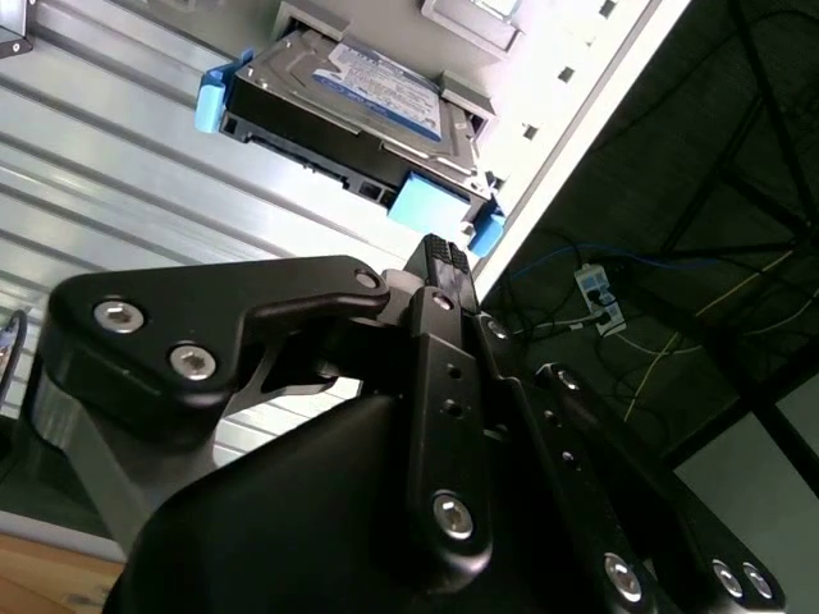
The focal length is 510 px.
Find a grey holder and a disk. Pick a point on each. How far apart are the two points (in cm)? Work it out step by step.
Grey holder: pixel (465, 99), depth ≈ 28.0 cm
Disk: pixel (364, 96), depth ≈ 21.1 cm
Offset in the image plane ≈ 5.7 cm
Depth offset = 28.0 − 21.1 = 6.9 cm
Distance = √(offset in the image plane² + depth offset²) = √(5.7² + 6.9²) = 8.9 cm
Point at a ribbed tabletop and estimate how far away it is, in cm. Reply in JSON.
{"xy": [115, 178], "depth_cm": 35.3}
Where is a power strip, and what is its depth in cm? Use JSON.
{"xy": [594, 299], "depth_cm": 136.2}
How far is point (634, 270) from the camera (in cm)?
132.6
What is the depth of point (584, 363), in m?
1.502
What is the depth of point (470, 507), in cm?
6.7
